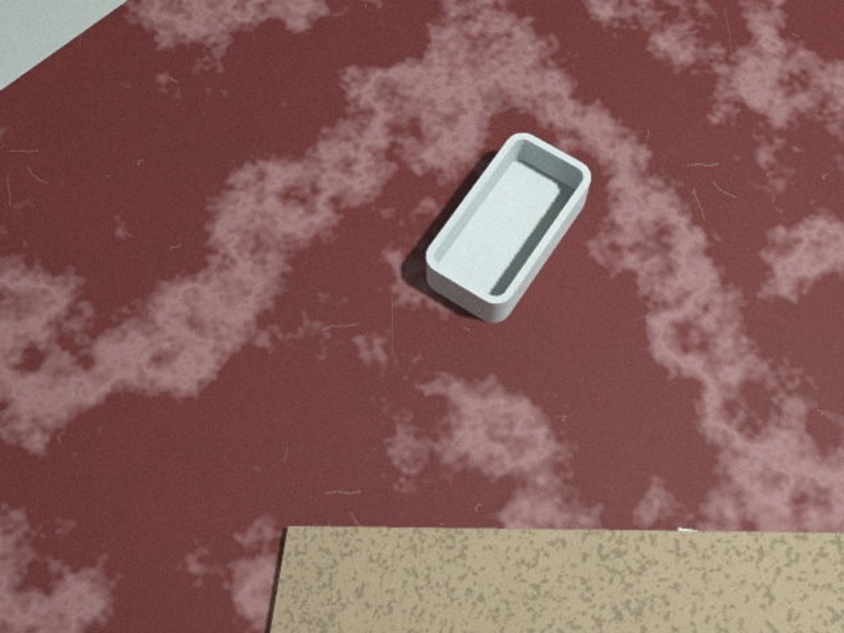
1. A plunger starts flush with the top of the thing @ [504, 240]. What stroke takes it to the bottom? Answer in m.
0.02
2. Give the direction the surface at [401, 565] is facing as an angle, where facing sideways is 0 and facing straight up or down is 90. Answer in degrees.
63
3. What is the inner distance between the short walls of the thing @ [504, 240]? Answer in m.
0.08
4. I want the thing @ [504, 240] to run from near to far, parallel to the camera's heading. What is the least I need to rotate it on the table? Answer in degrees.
35
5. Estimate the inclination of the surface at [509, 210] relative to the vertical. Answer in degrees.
90
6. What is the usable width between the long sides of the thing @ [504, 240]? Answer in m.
0.04
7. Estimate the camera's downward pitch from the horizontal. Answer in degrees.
67
